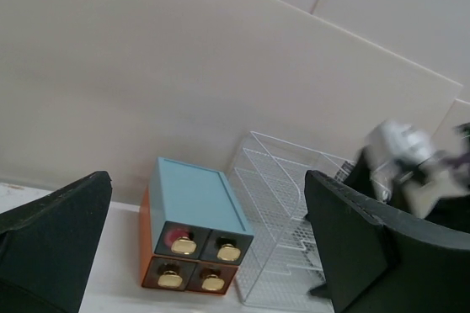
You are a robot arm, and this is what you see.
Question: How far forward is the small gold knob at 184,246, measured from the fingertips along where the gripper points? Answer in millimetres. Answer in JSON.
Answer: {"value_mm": 121}

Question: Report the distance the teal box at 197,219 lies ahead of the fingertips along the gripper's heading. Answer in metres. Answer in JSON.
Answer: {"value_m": 0.168}

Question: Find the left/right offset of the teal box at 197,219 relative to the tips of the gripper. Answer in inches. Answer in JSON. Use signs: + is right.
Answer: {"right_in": -1.1}

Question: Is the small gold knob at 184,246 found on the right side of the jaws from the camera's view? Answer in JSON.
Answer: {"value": false}

